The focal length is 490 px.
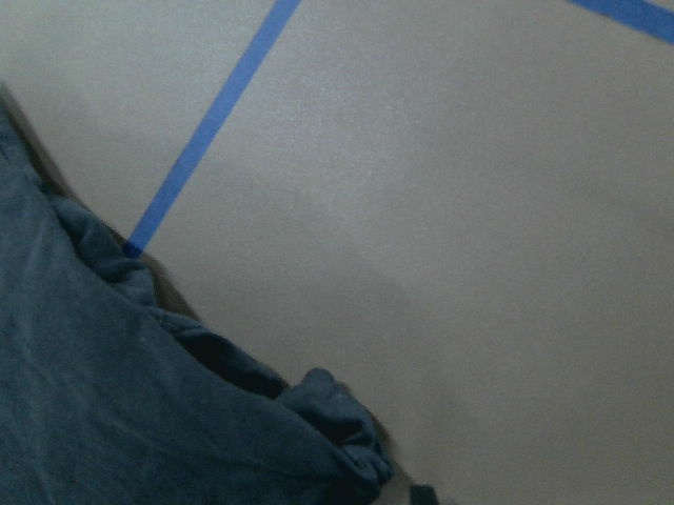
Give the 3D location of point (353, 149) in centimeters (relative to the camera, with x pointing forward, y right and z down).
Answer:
(18.7, 0.6, -3.9)

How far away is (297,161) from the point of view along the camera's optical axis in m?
0.19

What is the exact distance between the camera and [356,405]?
17.0 centimetres

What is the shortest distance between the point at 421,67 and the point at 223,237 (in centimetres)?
10.2

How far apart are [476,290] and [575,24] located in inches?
3.86

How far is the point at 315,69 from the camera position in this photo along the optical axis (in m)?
0.20

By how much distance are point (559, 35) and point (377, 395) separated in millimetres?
141

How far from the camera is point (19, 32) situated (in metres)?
0.26

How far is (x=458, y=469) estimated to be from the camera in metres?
0.16

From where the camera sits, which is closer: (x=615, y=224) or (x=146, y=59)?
(x=615, y=224)

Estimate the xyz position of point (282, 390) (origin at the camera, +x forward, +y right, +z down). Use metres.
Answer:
(0.180, -0.021, 0.052)

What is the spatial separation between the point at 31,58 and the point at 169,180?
117 millimetres

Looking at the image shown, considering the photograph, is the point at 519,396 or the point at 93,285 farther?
the point at 93,285

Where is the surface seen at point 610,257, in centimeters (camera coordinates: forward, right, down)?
(15.5, 8.6, 0.2)

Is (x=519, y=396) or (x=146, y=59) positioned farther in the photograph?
(x=146, y=59)

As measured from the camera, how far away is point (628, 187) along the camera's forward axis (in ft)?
0.51

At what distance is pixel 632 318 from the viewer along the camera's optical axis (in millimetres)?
151

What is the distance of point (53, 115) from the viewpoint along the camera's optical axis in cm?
24.1

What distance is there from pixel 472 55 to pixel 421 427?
134 millimetres

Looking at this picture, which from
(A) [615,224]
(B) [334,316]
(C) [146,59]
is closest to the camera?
(A) [615,224]

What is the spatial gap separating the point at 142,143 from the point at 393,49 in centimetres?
11.8

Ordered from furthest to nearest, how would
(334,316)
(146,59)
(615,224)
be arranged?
1. (146,59)
2. (334,316)
3. (615,224)

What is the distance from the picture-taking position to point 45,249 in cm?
18.7
